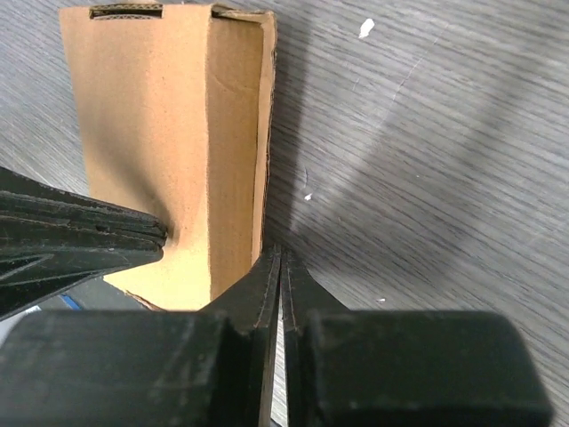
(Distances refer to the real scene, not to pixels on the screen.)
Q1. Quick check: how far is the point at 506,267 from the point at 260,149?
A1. roughly 93 millimetres

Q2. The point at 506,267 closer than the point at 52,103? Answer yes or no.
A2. Yes

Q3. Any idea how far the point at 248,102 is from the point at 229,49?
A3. Approximately 18 millimetres.

